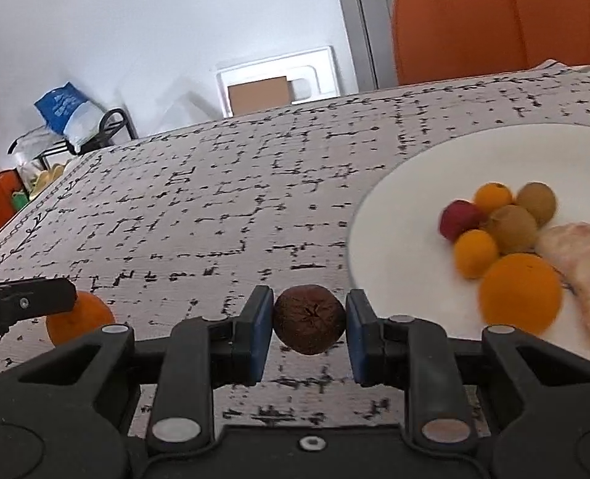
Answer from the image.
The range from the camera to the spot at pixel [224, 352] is 3.8 in.
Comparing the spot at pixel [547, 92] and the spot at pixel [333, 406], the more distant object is the spot at pixel [547, 92].
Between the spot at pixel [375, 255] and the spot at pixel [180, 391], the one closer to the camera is the spot at pixel [180, 391].
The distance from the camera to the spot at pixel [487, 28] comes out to 25.4 in.
